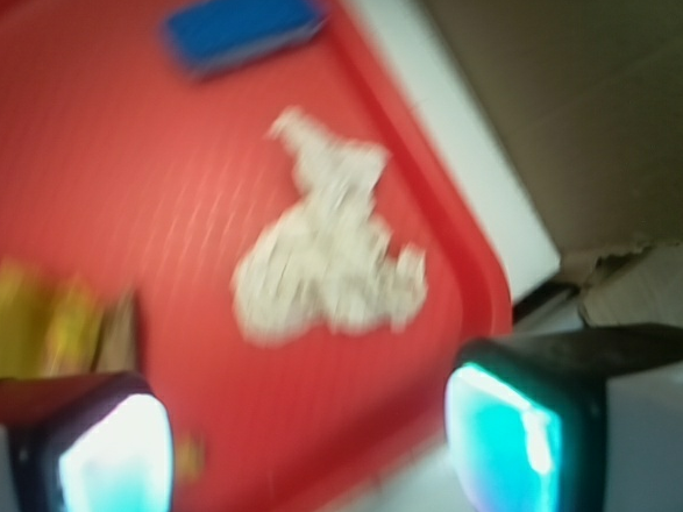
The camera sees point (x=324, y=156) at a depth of 19.5 cm.
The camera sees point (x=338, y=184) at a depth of 19.4 cm.
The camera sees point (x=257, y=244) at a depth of 19.1 cm.
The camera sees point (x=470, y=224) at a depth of 19.5 cm.
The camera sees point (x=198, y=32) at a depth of 19.0 cm.
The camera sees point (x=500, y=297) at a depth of 19.3 cm.
